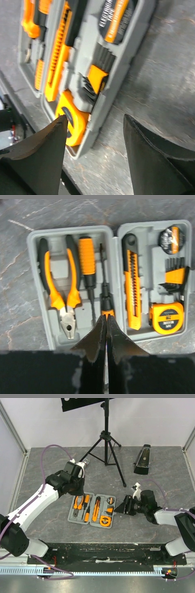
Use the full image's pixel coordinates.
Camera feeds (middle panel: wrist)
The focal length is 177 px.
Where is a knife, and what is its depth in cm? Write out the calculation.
Pixel: (132, 291)
Endpoints: (129, 233), (135, 329)
Size in the image = sqrt((135 - 129)^2 + (329 - 233)^2) = 96 px
Physical size: about 16.0 cm
Depth = focal length * physical size / size in the image = 177 * 16.0 / 96 = 29.5 cm
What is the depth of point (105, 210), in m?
0.271
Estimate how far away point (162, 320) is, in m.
0.311
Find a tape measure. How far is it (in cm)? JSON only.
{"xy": [167, 318], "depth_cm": 31.2}
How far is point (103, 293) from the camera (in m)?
0.289
